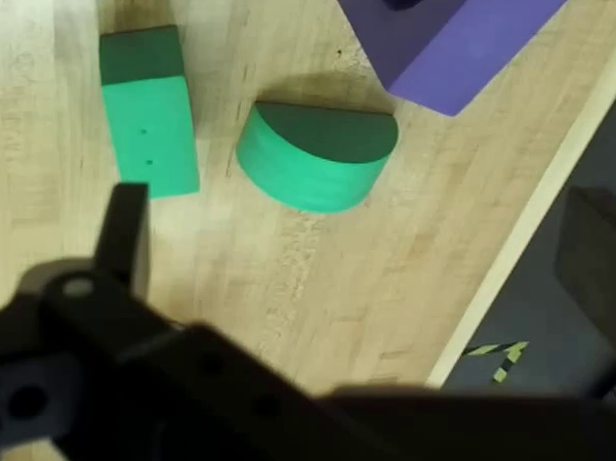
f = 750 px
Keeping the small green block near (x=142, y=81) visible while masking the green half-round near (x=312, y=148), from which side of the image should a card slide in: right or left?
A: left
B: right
B

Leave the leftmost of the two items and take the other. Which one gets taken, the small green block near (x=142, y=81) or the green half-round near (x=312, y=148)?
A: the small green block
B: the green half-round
B

